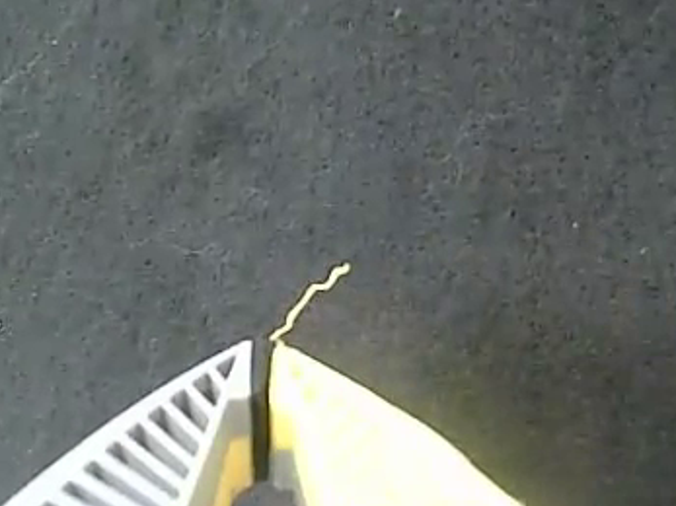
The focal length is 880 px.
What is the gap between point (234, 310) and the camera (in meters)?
0.173

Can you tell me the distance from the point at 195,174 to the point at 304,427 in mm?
83

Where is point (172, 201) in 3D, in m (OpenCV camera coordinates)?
(-0.034, -0.011, 0.182)

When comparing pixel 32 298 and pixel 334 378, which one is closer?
pixel 334 378

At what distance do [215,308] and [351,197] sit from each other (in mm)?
35

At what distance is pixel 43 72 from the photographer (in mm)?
200

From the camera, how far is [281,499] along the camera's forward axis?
161mm

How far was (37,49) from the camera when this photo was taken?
0.664ft

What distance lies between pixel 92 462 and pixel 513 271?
8.5 cm

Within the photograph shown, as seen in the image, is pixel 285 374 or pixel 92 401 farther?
pixel 92 401

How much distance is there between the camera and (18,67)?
0.666 ft

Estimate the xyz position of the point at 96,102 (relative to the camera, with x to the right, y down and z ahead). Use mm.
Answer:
(-54, -34, 194)

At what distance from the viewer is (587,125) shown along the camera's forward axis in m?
0.161

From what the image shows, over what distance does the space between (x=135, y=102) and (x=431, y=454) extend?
117mm

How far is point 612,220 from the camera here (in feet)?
0.513

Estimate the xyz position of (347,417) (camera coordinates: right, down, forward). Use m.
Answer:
(0.001, 0.021, 0.114)

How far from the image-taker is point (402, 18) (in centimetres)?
17.7

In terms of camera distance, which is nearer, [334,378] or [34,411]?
[334,378]

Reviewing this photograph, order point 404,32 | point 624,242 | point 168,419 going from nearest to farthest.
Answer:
1. point 168,419
2. point 624,242
3. point 404,32

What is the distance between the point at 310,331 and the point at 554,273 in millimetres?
46

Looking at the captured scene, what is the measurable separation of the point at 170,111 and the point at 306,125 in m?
0.032

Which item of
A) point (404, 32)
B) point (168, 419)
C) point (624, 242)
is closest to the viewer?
point (168, 419)

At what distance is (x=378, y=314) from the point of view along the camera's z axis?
0.164 m
